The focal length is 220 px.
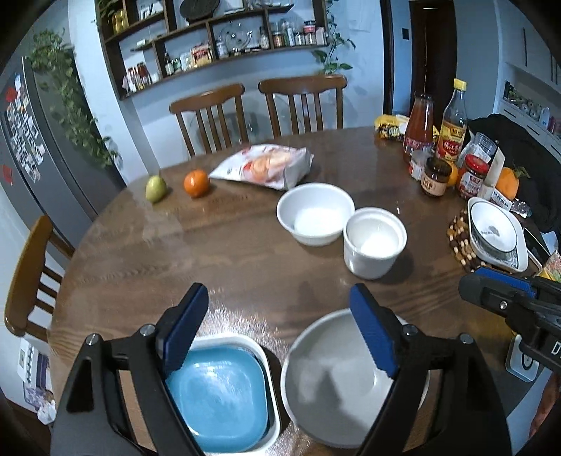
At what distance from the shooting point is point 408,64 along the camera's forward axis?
2149 mm

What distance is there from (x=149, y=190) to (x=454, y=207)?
706 mm

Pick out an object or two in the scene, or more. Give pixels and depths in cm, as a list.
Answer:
- grey bowl (337,389): 18.1 cm

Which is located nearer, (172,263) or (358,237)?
(358,237)

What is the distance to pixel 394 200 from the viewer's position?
0.38 metres

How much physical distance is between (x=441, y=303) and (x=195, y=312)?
1.006 feet

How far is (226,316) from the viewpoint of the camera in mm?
267

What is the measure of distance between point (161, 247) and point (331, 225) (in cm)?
32.1

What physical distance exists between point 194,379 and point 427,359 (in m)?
0.25

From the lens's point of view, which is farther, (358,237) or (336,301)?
(358,237)

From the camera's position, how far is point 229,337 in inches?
8.71

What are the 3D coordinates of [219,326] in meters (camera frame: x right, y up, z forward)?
(-0.083, -0.130, 0.259)

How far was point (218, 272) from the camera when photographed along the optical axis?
32.0cm

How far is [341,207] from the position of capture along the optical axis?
1.112 ft

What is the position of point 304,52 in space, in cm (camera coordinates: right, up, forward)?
(14.3, 110.4, 100.5)

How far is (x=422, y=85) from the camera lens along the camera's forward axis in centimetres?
231.7

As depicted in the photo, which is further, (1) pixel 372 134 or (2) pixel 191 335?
(1) pixel 372 134

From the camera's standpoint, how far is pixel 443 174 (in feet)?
1.04
